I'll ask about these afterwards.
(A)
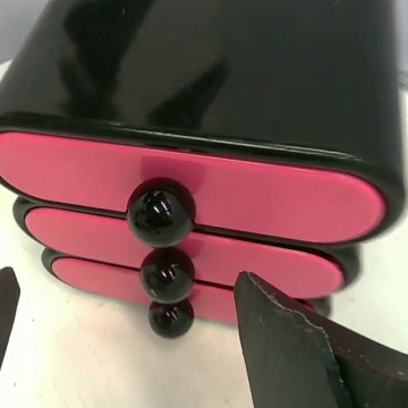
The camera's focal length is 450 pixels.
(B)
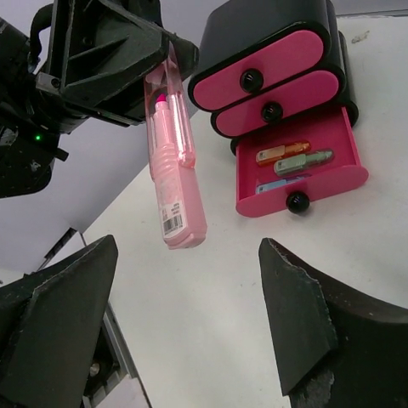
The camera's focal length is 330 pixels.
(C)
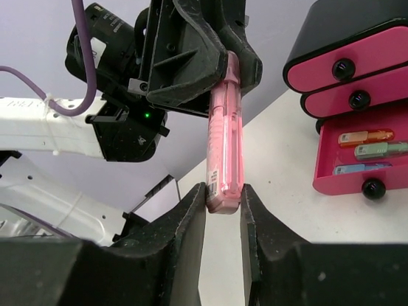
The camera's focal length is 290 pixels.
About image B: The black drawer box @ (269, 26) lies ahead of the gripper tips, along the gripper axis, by 34.0 centimeters.
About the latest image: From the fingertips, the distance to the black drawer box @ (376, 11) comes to 34.8 centimeters.
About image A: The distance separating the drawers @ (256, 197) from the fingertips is 7.5 centimeters.
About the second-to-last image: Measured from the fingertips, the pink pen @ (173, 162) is 3.8 centimeters away.
